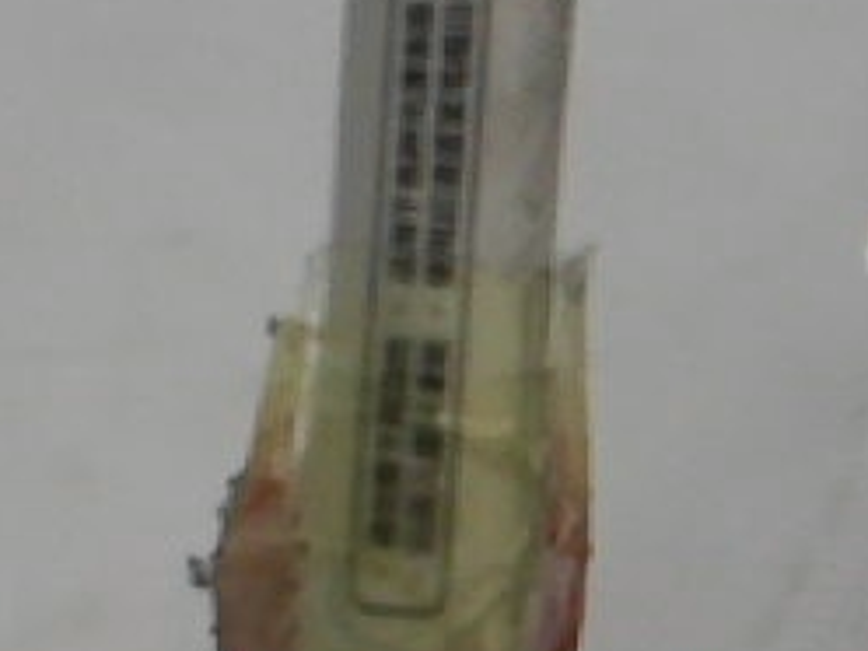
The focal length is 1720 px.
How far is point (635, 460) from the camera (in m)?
0.219
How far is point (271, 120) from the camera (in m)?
0.216
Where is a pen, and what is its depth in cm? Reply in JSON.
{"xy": [460, 222], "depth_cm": 9.1}
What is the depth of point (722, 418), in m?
0.226
